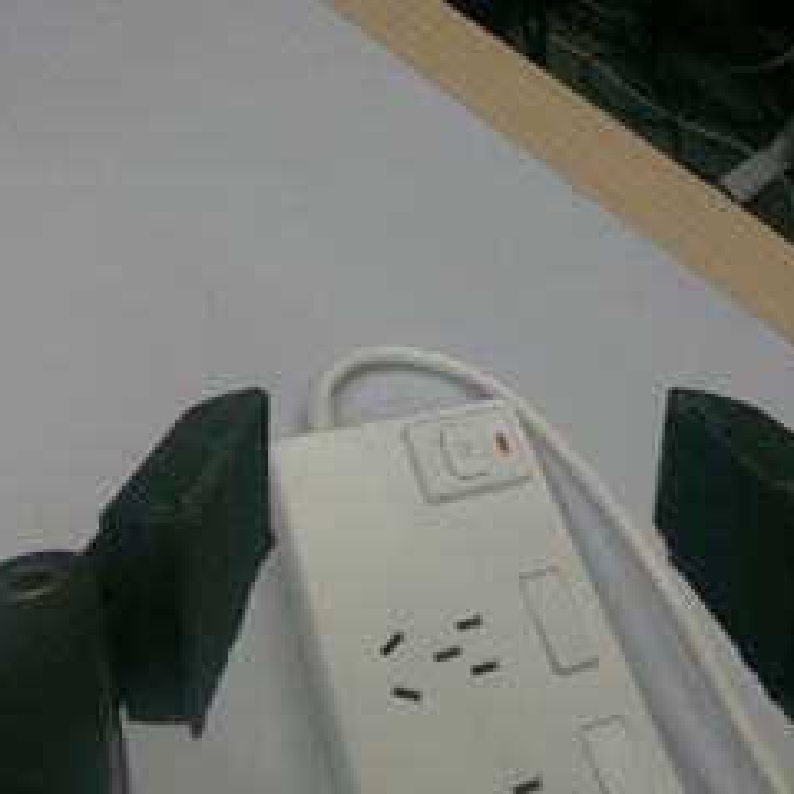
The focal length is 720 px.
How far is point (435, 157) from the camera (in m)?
0.347
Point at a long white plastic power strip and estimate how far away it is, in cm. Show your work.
Position in the image: (451, 623)
Endpoints: (322, 656), (592, 589)
Apparent span = sqrt((592 - 322)**2 + (656 - 589)**2) = 278 px
Real span ~ 8.3 cm
Distance = focal length * real span / apparent span = 720 * 8.3 / 278 = 21.5 cm
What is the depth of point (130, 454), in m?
0.239
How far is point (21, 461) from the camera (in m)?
0.231
